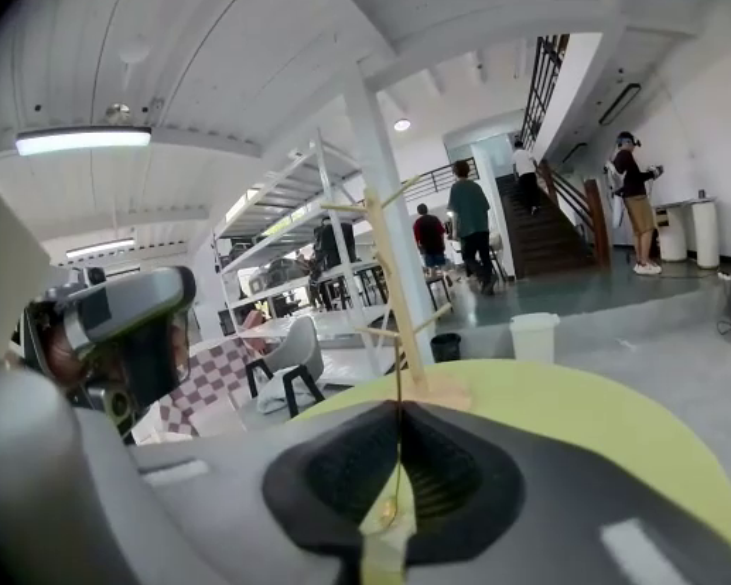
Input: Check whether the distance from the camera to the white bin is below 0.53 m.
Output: nope
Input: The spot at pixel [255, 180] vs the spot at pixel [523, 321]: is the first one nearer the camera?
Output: nope
